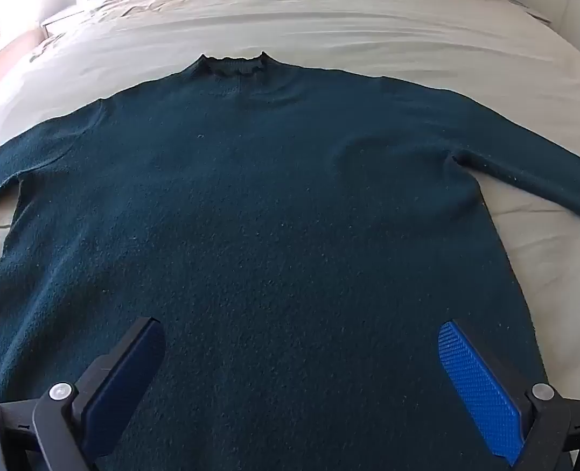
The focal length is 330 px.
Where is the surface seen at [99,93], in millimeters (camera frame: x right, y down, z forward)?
(-307, -222, 429)

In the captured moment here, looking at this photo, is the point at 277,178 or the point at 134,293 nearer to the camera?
the point at 134,293

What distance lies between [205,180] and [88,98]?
31.7cm

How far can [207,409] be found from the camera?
0.183 meters

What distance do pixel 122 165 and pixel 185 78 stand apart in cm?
18.7

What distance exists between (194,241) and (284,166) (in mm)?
112

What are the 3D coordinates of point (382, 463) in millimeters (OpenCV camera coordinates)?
(54, 140, 161)

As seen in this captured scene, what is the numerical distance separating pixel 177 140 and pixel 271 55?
0.789ft

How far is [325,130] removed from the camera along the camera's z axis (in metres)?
0.335

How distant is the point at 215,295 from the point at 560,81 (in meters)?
0.738

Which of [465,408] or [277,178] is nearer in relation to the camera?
[465,408]

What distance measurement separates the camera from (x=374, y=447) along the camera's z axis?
6.63 inches

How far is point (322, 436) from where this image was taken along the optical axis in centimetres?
17.4

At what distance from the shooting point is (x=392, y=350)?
0.206 metres

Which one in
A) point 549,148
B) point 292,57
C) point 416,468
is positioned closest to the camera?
point 416,468

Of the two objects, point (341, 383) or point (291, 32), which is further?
point (291, 32)

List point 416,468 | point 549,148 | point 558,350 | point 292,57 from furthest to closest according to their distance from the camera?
point 292,57 > point 549,148 > point 558,350 > point 416,468

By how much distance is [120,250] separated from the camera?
0.251 m

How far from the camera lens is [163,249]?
9.95 inches

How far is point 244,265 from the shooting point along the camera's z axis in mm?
245

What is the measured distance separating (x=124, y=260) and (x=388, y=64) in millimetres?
452

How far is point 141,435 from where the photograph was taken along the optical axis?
0.169 metres

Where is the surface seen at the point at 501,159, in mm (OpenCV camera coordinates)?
(240, -85, 314)
